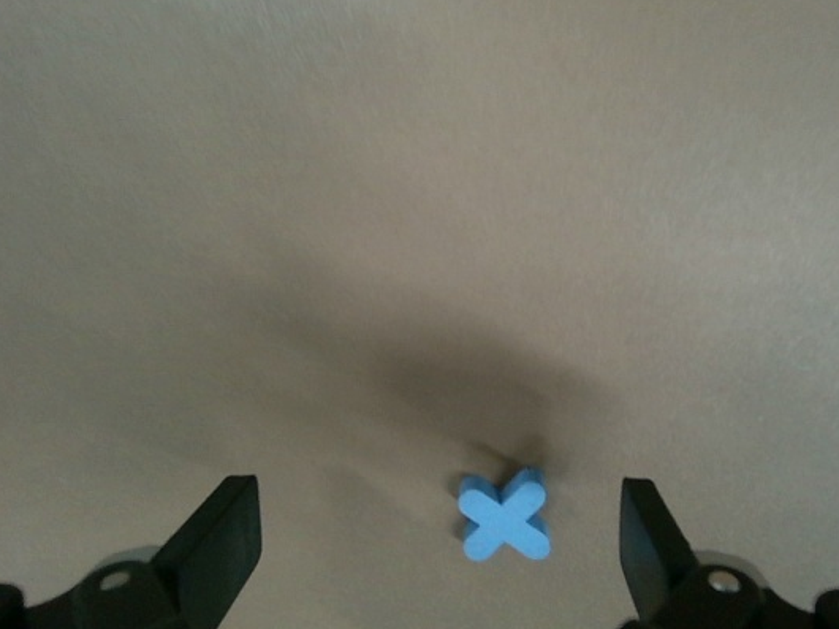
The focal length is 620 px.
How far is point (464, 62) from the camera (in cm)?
15.2
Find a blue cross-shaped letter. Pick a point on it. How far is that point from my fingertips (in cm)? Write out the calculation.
Where the fingertips would meet: at (439, 513), depth ≈ 16.4 cm
Blue cross-shaped letter: at (504, 517), depth ≈ 16.8 cm
Ahead = object depth - fingertip depth = 16.8 - 16.4 = 0.4 cm
Right of the fingertips ≈ 1.7 cm
Down from the fingertips ≈ 0.3 cm
Total distance = √(ahead² + right² + down²) = √(0.4² + 1.7² + 0.3²) = 1.8 cm
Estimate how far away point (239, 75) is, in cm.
15.3
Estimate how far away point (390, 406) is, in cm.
17.0
